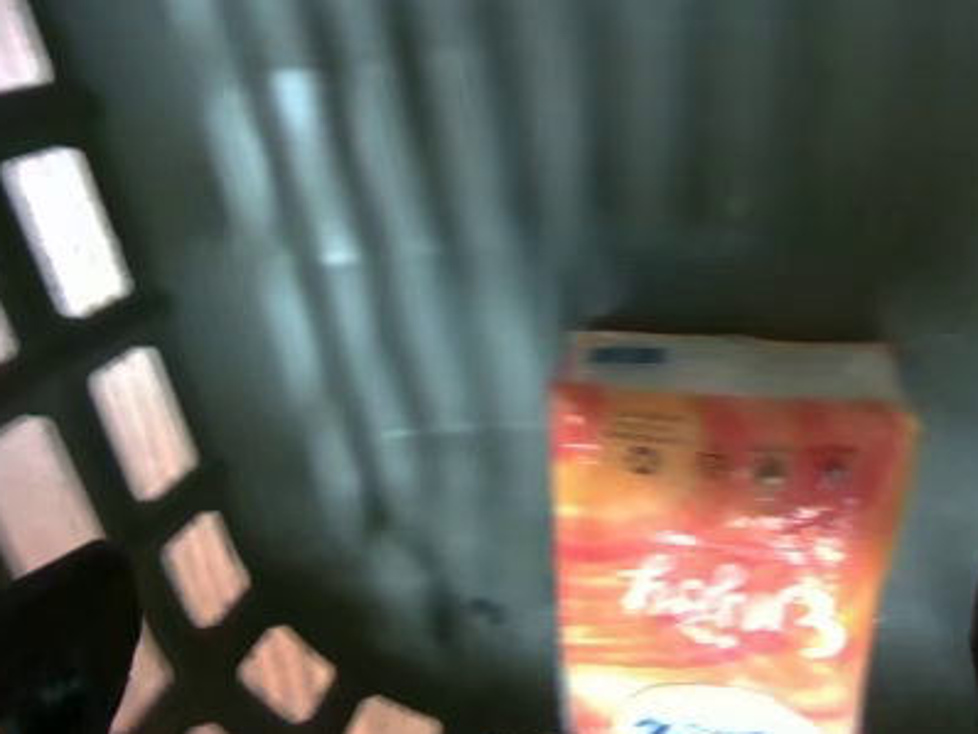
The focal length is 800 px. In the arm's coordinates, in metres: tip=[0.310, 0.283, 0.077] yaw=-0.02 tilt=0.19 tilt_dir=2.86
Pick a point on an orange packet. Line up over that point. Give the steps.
Orange packet: at (731, 440)
Spot straight below the gripper: (563, 478)
Offset right in the image ≈ 0.023 m
Offset up in the image ≈ 0.008 m
Image right, in the arm's axes = (cos(yaw), sin(yaw)) = (cos(-0.02), sin(-0.02)) = (1.000, -0.020)
Image up, in the arm's axes = (-sin(yaw), cos(yaw)) = (0.020, 1.000)
Move = offset right × image right + offset up × image up = 0.023 × (1.000, -0.020) + 0.008 × (0.020, 1.000) = (0.023, 0.008) m
Target = tip + move = (0.310, 0.283) + (0.023, 0.008) = (0.333, 0.291) m
Distance to move = √(0.023² + 0.008²) = 0.024 m
Lined up already (within 0.02 m)? 0.024 ≥ 0.02, so no
